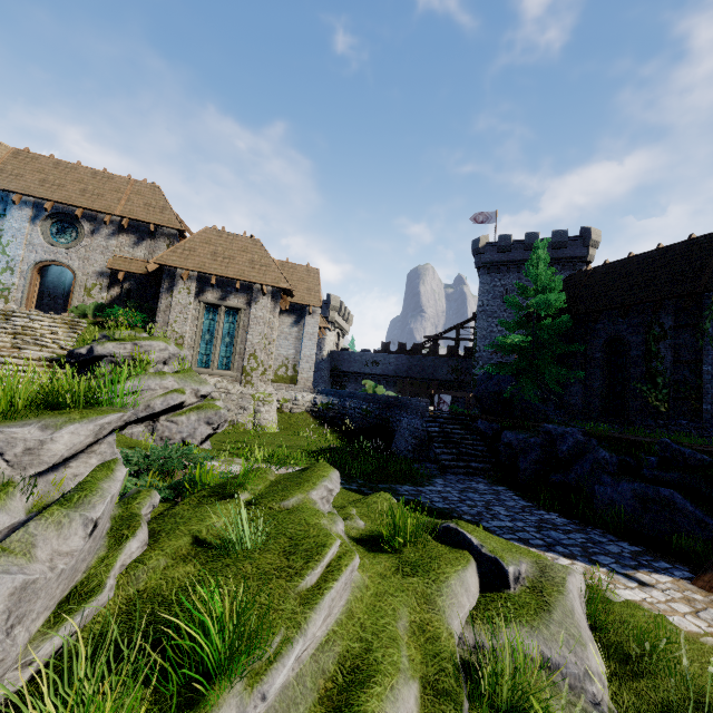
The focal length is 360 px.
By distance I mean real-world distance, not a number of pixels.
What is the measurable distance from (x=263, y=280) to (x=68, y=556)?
57.7 ft

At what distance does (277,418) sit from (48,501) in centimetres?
1559

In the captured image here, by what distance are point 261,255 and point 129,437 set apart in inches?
505

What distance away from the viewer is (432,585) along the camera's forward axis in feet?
14.9

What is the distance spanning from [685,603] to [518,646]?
3.75 meters

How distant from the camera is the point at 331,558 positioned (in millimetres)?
4281

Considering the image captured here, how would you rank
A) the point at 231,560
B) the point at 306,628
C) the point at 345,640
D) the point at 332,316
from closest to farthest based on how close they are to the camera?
the point at 306,628, the point at 345,640, the point at 231,560, the point at 332,316

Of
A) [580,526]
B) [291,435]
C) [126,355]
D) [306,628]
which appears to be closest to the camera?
[306,628]

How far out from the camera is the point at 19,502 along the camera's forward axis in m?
4.36

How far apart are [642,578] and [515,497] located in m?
4.52

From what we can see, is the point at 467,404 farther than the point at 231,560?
Yes

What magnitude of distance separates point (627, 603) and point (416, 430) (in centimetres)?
1029

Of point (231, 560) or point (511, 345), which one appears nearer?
point (231, 560)

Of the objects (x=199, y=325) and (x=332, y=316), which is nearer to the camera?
(x=199, y=325)

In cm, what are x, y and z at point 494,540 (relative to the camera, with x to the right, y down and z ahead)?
(223, 299, 578)

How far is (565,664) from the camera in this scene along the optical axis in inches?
152

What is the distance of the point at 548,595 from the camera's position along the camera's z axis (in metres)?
4.74

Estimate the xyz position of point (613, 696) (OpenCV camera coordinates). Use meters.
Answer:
(2.97, 3.93, 4.12)

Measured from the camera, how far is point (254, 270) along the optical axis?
19.8 metres

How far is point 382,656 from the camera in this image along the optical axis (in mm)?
3443

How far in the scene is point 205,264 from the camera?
18688mm

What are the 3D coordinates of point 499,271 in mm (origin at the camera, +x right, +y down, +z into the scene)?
(15234, -9069, 37938)

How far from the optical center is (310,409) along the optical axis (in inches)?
822
